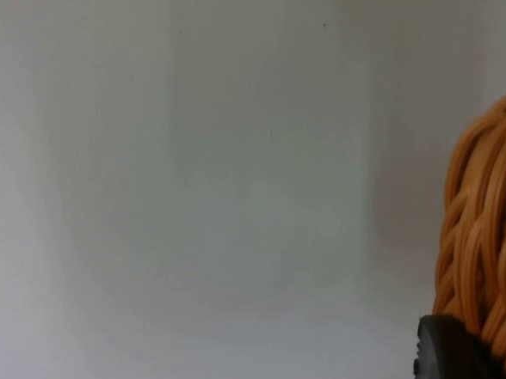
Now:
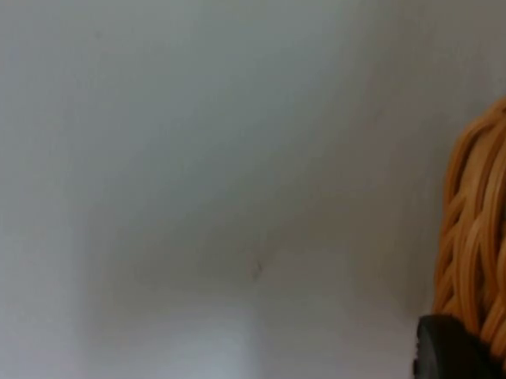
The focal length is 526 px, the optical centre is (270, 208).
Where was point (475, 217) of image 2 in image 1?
moved
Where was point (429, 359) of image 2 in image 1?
on the gripper
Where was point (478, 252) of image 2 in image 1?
moved
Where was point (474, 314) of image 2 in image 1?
moved
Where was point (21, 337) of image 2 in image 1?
out of view
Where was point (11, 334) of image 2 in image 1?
out of view
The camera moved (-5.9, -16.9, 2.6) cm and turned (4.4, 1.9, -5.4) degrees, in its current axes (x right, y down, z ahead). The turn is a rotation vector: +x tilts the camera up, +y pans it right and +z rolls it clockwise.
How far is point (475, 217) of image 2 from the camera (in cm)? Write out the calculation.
Match in image 1: it moved, so can't triangulate
Estimated depth ≈ 11.3 cm
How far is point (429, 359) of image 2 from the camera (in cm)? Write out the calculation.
Match in image 1: it moves with the camera, so can't triangulate
Estimated depth ≈ 11.4 cm
